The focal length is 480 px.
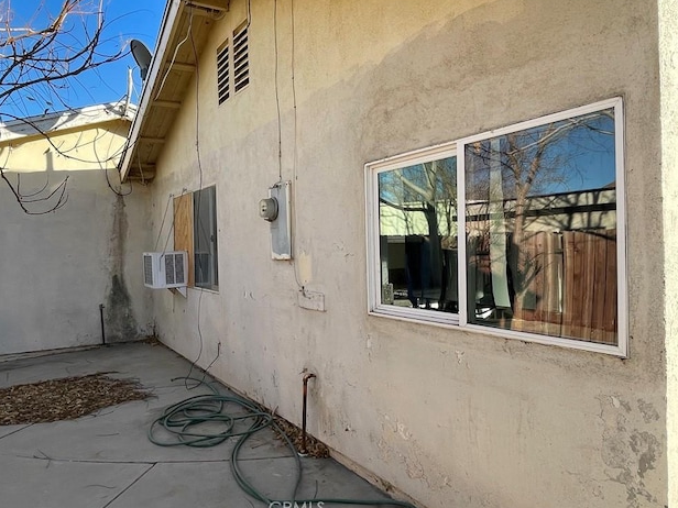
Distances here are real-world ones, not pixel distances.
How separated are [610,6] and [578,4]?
0.15 meters

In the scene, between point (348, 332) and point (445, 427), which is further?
point (348, 332)

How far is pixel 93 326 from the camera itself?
31.5 feet

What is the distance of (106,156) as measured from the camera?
386 inches

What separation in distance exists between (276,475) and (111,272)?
7.36 metres

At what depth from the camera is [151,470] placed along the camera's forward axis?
4038 millimetres

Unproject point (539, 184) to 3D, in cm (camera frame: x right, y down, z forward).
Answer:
(105, -37, 249)

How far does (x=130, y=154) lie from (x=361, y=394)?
7122mm

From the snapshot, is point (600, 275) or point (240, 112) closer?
point (600, 275)

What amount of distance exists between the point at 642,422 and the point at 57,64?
3850mm

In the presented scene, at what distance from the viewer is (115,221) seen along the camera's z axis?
9829mm

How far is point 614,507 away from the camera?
2.13 meters

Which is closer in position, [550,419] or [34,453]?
[550,419]

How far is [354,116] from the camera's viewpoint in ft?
12.3

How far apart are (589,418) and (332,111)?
293cm

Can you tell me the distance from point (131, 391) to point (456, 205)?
5367 millimetres

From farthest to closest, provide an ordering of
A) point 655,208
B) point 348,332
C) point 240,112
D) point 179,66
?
point 179,66 → point 240,112 → point 348,332 → point 655,208

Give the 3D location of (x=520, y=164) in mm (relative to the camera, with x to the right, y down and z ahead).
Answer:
(980, -486, 2575)

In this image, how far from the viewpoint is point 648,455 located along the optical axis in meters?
2.00

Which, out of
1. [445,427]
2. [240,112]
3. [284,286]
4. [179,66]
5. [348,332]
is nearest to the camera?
[445,427]

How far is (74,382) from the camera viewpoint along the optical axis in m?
7.00

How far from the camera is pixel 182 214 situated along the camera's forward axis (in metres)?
8.11

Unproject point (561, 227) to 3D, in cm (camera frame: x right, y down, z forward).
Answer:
(112, -14, 238)
